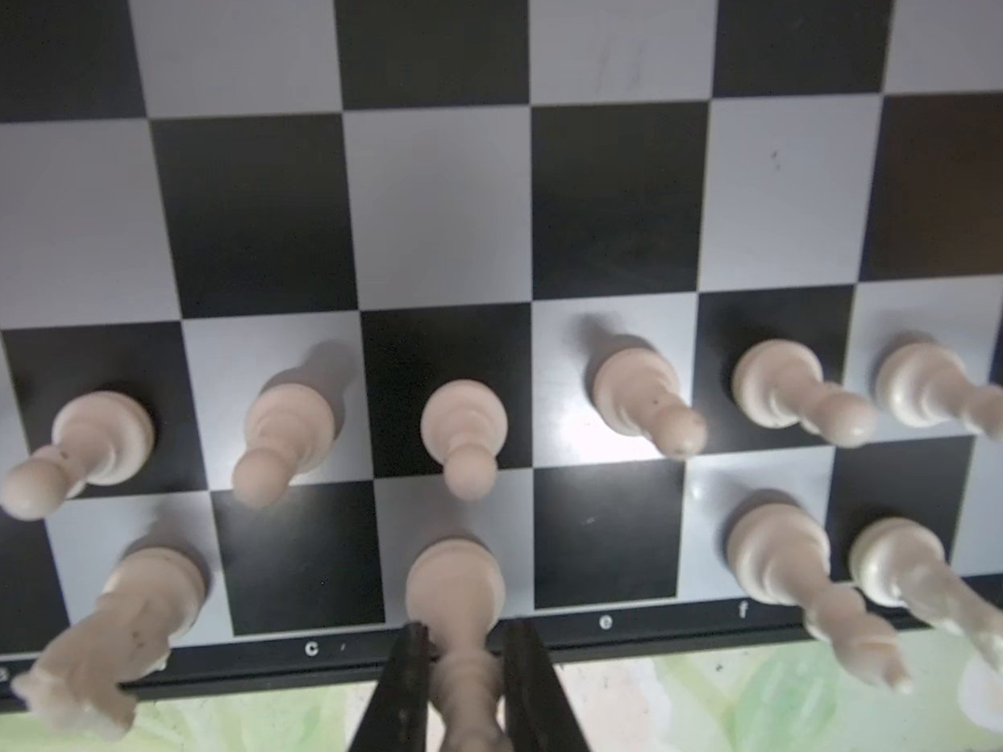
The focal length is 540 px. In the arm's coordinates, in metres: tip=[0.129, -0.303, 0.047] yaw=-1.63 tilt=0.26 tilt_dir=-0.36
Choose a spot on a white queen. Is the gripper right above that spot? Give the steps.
White queen: pixel (459, 591)
Where the gripper would land: (465, 660)
Gap right in the picture ≈ 0.000 m
Gap up in the picture ≈ 0.006 m
Picture right, in the arm's axes = (cos(yaw), sin(yaw)) = (cos(-1.63), sin(-1.63)) = (-0.059, -0.998)
Picture up, in the arm's axes = (-sin(yaw), cos(yaw)) = (0.998, -0.059)
Move = gap right × picture right + gap up × picture up = 0.000 × (-0.059, -0.998) + 0.006 × (0.998, -0.059) = (0.006, 0.000) m
Goal = tip + move = (0.129, -0.303) + (0.006, 0.000) = (0.135, -0.303) m
Length of the move = √(0.006² + 0.000²) = 0.006 m
Lined up (within 0.02 m)? 0.006 < 0.02, so yes
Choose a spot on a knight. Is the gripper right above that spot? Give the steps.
Knight: pixel (136, 607)
Where the gripper would land: (465, 660)
Gap right in the picture ≈ -0.057 m
Gap up in the picture ≈ 0.007 m
Picture right, in the arm's axes = (cos(yaw), sin(yaw)) = (cos(-1.63), sin(-1.63)) = (-0.059, -0.998)
Picture up, in the arm's axes = (-sin(yaw), cos(yaw)) = (0.998, -0.059)
Move = gap right × picture right + gap up × picture up = -0.057 × (-0.059, -0.998) + 0.007 × (0.998, -0.059) = (0.010, 0.056) m
Goal = tip + move = (0.129, -0.303) + (0.010, 0.056) = (0.139, -0.247) m
Length of the move = √(0.010² + 0.056²) = 0.057 m
Lined up (within 0.02 m)? 0.057 ≥ 0.02, so no
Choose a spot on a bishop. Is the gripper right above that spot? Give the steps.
Bishop: pixel (781, 558)
Where the gripper would land: (465, 660)
Gap right in the picture ≈ 0.063 m
Gap up in the picture ≈ 0.010 m
Picture right, in the arm's axes = (cos(yaw), sin(yaw)) = (cos(-1.63), sin(-1.63)) = (-0.059, -0.998)
Picture up, in the arm's axes = (-sin(yaw), cos(yaw)) = (0.998, -0.059)
Move = gap right × picture right + gap up × picture up = 0.063 × (-0.059, -0.998) + 0.010 × (0.998, -0.059) = (0.006, -0.063) m
Goal = tip + move = (0.129, -0.303) + (0.006, -0.063) = (0.135, -0.366) m
Length of the move = √(0.006² + (-0.063)²) = 0.063 m
Lined up (within 0.02 m)? 0.063 ≥ 0.02, so no
